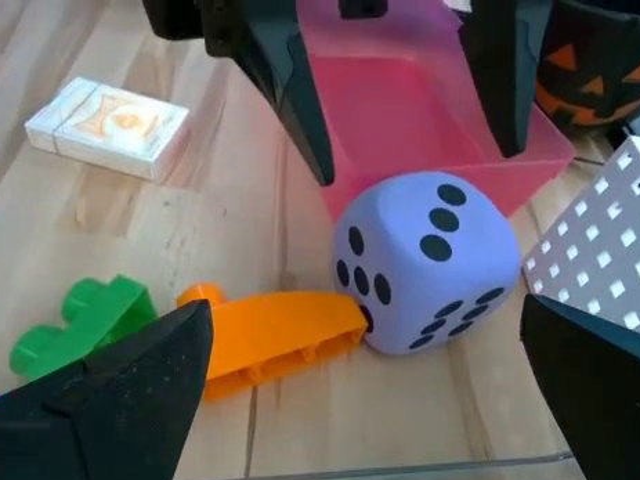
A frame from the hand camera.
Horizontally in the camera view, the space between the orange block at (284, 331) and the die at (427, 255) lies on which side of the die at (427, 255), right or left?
Left
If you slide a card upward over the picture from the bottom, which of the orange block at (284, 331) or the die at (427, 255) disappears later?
The die
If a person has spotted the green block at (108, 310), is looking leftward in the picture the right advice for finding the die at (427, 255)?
No
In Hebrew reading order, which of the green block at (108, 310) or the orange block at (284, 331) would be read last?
The green block
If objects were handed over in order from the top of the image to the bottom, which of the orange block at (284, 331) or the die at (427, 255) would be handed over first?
The die
